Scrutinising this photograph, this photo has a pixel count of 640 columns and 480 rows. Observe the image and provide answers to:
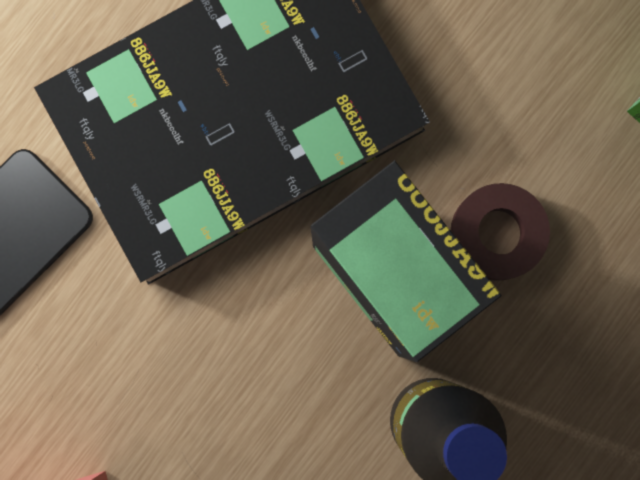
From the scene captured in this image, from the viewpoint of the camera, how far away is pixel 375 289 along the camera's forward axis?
2.106 ft

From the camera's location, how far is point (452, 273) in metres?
0.643

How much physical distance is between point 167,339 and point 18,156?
0.167 metres

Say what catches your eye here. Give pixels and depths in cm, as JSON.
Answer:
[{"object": "box", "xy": [402, 264], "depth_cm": 64.3}]

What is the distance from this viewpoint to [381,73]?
0.786 meters

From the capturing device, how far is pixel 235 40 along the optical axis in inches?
31.04

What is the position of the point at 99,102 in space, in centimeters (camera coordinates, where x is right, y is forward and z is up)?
(-15.1, 78.5, 9.4)

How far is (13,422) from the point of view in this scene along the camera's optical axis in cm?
80.2

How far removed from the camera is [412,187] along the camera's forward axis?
2.121 ft

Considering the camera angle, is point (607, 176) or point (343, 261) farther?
point (607, 176)

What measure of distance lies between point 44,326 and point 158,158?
5.75 inches

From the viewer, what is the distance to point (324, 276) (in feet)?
2.656

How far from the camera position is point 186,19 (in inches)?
31.09

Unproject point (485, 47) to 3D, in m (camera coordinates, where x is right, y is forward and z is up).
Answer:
(0.119, 0.822, 0.138)

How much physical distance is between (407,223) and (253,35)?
0.711ft

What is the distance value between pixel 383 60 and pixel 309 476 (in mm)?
293
